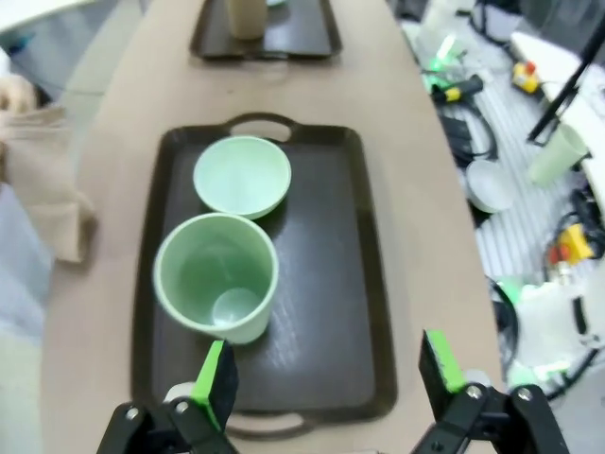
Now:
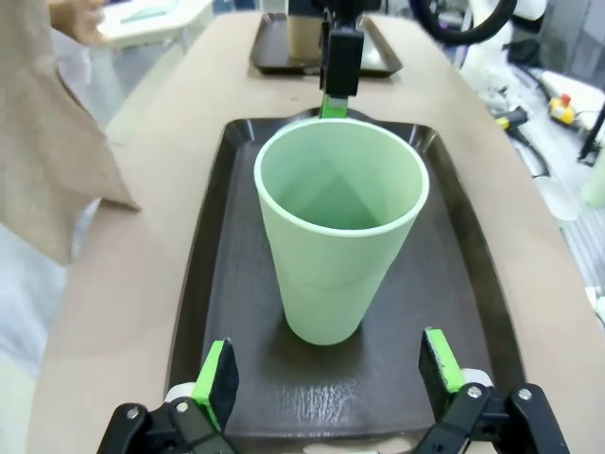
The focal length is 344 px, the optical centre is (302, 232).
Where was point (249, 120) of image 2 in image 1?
[183, 129]
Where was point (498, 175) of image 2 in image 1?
[421, 175]
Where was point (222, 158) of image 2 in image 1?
[160, 172]
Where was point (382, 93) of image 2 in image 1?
[319, 80]
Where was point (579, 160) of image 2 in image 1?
[532, 137]
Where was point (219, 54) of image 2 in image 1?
[165, 34]
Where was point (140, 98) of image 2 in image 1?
[104, 43]
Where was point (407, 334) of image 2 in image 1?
[304, 336]
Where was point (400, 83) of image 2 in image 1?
[340, 66]
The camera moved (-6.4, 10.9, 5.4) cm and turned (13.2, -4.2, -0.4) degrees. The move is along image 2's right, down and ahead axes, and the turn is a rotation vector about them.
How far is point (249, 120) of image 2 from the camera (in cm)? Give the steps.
Match in image 1: (183, 129)
Lens distortion: too large to triangulate
Estimated depth ≈ 43.5 cm
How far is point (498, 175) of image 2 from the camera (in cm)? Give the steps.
Match in image 1: (421, 175)
Lens distortion: too large to triangulate
Estimated depth ≈ 42.7 cm
